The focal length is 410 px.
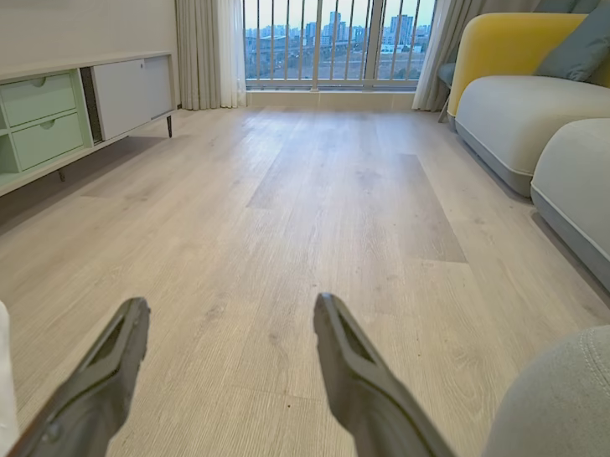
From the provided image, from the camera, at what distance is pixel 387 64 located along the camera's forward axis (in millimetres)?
4005

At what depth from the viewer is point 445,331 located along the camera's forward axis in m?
1.03

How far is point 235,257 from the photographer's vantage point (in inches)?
50.76

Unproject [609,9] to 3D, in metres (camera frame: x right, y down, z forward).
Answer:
(1.515, -1.104, 2.401)

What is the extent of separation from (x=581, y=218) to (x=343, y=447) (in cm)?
100.5

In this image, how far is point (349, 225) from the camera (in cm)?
155.6

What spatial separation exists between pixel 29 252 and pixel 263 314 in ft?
2.74

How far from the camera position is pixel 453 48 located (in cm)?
364.5

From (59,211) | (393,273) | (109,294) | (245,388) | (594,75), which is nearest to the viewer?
(245,388)

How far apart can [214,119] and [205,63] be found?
63.9 cm

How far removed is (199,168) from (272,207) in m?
0.65

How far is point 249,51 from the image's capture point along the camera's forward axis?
392.4 centimetres

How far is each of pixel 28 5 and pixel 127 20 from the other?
1.00m

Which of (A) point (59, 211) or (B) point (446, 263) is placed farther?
(A) point (59, 211)

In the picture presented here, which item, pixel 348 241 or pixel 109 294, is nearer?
pixel 109 294

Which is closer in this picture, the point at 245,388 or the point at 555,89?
the point at 245,388

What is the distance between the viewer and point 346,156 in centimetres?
240.9

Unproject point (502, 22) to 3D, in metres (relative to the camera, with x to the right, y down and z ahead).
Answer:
(1.136, -1.209, 2.721)

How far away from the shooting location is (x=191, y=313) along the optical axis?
3.331 ft

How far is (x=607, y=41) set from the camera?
2275 millimetres

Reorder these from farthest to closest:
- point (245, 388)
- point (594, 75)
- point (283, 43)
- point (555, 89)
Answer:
point (283, 43) → point (594, 75) → point (555, 89) → point (245, 388)

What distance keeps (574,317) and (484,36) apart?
86.36 inches

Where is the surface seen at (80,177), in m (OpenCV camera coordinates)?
(-1.112, -0.254, 1.938)
